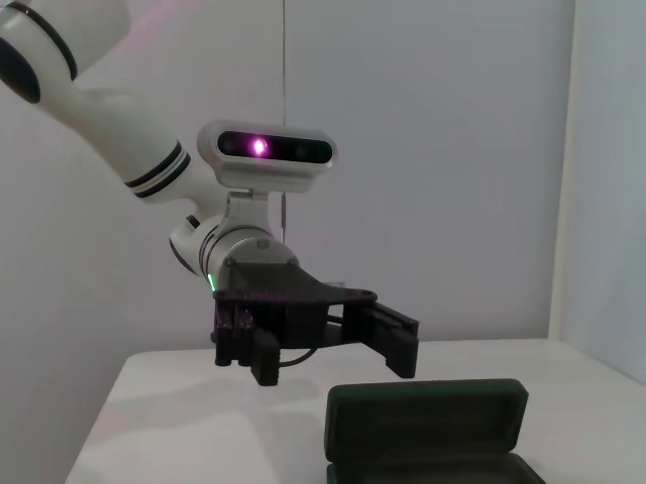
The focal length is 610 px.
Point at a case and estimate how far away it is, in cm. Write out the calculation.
Location: (429, 425)
Edge pixels: (325, 431), (519, 431)
Size in the image = 519 - 325 = 194 px
Physical size ≈ 17.1 cm
Depth = focal length * physical size / size in the image = 610 * 17.1 / 194 = 53.8 cm
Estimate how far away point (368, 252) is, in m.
0.827
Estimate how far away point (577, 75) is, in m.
0.827
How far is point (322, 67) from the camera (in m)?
0.770
